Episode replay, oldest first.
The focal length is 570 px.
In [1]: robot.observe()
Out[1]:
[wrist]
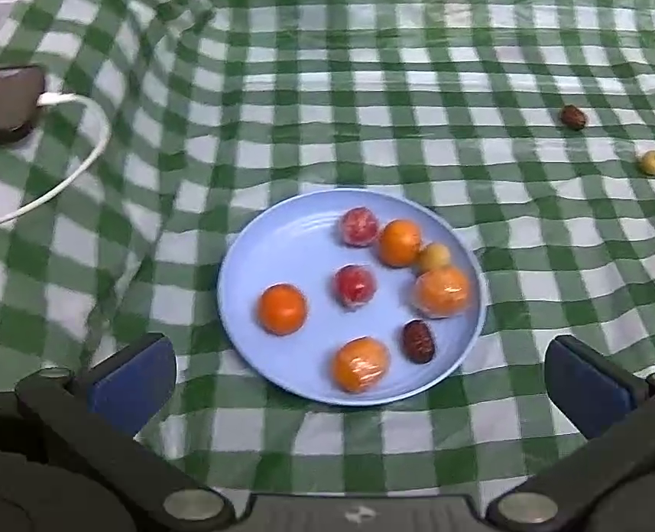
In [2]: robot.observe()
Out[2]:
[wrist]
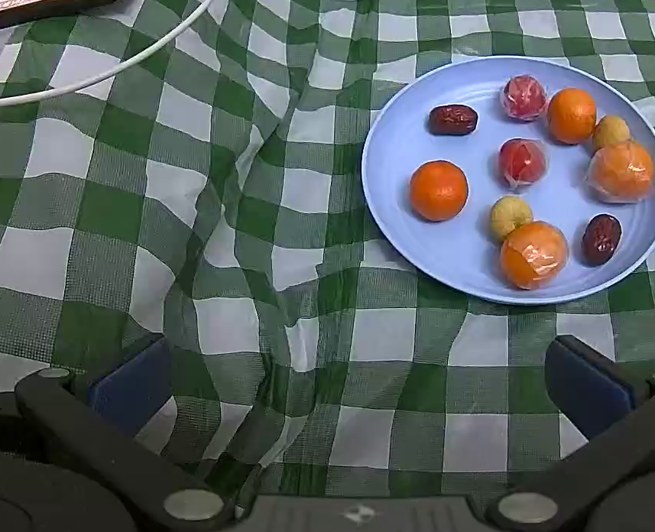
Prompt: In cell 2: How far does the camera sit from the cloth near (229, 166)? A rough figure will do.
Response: about 31 cm

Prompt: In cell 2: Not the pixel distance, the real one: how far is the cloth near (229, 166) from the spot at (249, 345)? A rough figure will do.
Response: about 10 cm

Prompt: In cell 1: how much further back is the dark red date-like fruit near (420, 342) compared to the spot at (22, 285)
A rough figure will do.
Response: about 11 cm

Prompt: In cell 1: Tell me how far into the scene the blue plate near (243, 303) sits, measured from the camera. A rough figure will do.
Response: about 43 cm

